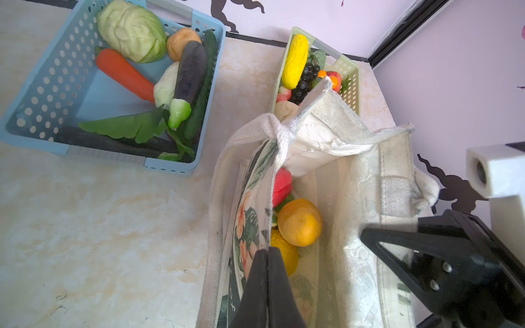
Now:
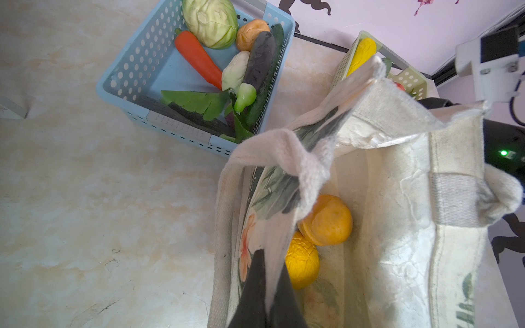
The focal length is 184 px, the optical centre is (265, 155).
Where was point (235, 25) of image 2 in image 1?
[162, 36]
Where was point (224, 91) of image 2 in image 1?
[158, 108]
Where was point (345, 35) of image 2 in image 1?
[283, 31]
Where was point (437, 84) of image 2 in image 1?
[373, 65]
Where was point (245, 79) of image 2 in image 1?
[176, 95]
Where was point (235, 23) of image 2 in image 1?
[161, 34]
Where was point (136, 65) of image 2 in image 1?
[49, 96]
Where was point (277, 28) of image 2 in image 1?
[208, 34]
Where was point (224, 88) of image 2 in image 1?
[157, 104]
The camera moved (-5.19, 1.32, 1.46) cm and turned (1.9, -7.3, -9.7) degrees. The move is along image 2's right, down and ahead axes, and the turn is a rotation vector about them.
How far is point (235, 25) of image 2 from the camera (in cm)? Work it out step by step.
Same point in image 1: (162, 36)
Lens distortion: small, but non-square pixels can throw off triangulation
Depth by eye ≈ 34.6 cm
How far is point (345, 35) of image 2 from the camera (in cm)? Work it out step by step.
Same point in image 1: (283, 31)
Lens distortion: small, but non-square pixels can throw off triangulation
Depth by eye ≈ 52.8 cm
